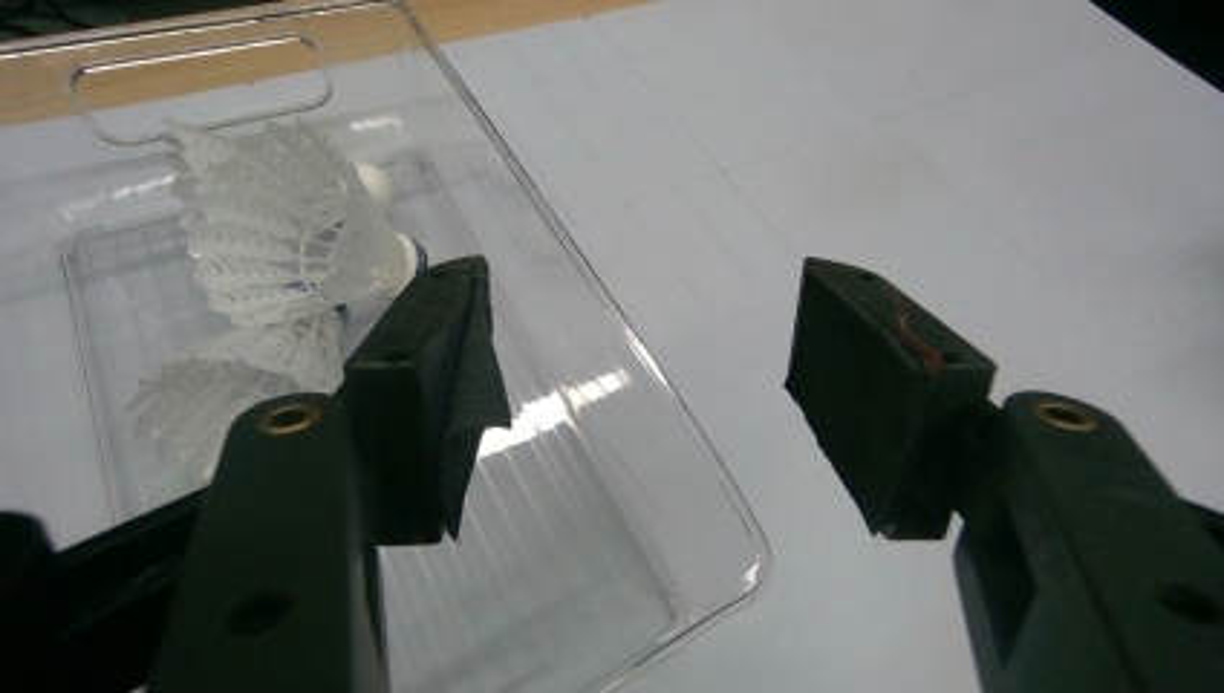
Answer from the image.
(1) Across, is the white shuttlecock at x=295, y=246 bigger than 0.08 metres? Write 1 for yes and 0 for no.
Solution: 0
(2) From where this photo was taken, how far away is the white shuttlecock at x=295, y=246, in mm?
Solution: 222
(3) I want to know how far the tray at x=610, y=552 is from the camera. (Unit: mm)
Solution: 220
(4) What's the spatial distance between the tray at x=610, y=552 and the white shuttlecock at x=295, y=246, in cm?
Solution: 15.5
